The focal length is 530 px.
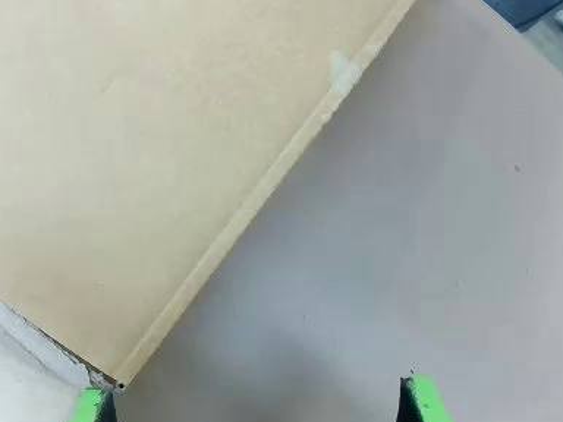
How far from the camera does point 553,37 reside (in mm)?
1470

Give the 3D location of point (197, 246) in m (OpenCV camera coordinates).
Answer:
(-0.024, 0.010, 0.147)

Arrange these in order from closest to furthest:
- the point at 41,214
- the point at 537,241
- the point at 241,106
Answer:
the point at 41,214 → the point at 241,106 → the point at 537,241

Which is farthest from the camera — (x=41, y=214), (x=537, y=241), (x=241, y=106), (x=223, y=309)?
(x=537, y=241)

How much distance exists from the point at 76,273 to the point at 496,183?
0.823 ft

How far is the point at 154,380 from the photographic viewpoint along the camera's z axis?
0.778 feet

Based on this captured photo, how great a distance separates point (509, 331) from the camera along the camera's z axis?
0.28 meters

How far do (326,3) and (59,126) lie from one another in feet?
0.31

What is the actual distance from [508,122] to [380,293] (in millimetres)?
142

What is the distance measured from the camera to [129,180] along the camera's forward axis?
13.9 centimetres

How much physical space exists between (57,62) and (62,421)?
10.0 centimetres

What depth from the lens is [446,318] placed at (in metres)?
0.28

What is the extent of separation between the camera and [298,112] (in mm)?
162

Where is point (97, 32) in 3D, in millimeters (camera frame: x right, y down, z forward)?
(-50, -50, 134)

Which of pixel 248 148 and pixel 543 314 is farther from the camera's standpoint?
pixel 543 314

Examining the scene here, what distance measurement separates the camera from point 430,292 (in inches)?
10.91

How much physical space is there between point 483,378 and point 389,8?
20.5 centimetres

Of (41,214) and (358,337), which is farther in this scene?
(358,337)

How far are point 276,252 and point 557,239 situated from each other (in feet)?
0.60

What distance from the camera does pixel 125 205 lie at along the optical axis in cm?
13.8

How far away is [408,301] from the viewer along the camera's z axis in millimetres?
273

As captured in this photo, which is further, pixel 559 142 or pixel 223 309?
pixel 559 142

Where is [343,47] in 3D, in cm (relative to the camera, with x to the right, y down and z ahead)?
(2.1, -5.4, 17.0)
